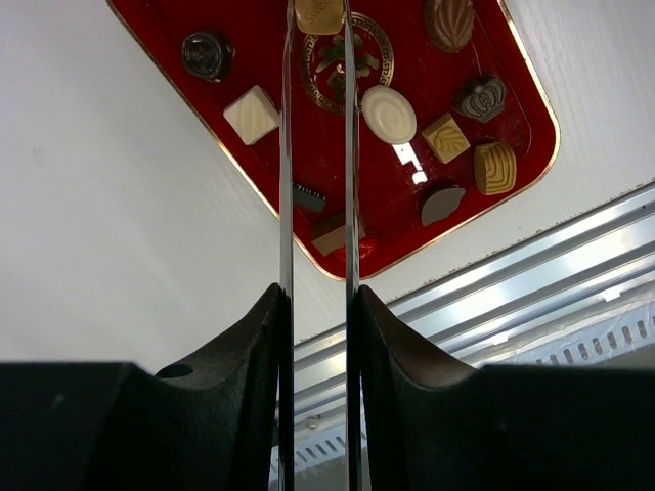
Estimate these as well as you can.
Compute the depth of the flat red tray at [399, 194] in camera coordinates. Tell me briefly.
From the lens, the flat red tray at [399, 194] is about 10.4 inches away.
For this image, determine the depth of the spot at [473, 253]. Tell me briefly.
From the lens, the spot at [473, 253] is about 11.1 inches away.
